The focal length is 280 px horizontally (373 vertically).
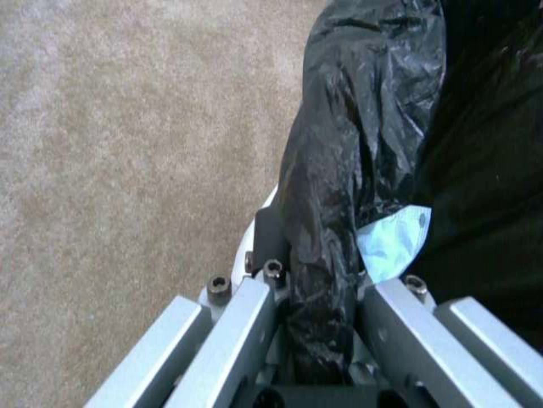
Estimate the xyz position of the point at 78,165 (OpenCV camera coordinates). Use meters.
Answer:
(-0.283, -0.043, 0.402)

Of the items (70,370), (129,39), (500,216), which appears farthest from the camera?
(129,39)

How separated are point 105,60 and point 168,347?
54.2 cm

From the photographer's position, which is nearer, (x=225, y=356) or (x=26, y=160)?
(x=225, y=356)

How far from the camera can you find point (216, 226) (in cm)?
43.3

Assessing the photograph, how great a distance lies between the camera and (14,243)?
341 mm

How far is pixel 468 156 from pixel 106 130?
474 mm

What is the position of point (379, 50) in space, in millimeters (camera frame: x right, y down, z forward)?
(40, -43, 103)

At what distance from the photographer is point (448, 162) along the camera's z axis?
206 millimetres

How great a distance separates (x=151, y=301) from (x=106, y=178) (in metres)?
0.158

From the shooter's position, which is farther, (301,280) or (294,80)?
(294,80)

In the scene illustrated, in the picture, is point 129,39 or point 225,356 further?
point 129,39

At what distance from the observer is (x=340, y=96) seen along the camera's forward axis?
0.101 m

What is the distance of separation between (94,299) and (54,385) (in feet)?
0.247

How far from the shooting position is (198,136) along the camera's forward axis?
48.8 centimetres

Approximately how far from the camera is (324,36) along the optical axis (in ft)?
0.380

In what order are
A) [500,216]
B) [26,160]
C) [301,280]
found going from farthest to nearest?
[26,160]
[500,216]
[301,280]

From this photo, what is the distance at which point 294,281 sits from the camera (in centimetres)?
9.4

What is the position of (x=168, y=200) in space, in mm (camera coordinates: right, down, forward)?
(-158, -5, 425)

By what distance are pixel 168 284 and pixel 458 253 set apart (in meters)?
0.335

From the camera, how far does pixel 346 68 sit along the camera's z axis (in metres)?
0.102

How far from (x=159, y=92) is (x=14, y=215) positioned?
0.253m

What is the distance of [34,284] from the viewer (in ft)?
1.085
